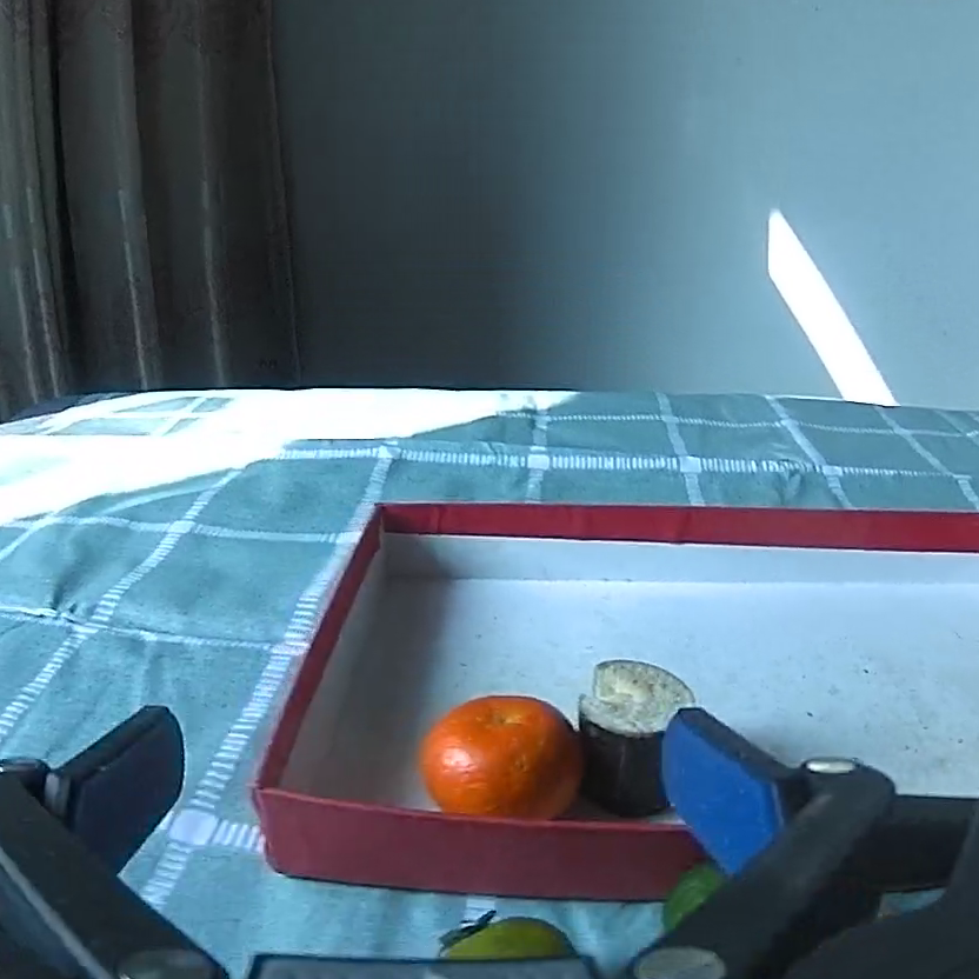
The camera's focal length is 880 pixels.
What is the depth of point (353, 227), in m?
1.279
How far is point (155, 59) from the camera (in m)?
1.053
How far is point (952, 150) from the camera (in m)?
0.897
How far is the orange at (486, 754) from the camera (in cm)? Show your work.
True span ≈ 4.5 cm
Edge pixels: (419, 750), (582, 761)
Span in the image = √((582 − 419)² + (761 − 750)²) = 163 px
Distance = focal length × true span ÷ span in the image = 880 × 4.5 ÷ 163 = 24.3 cm
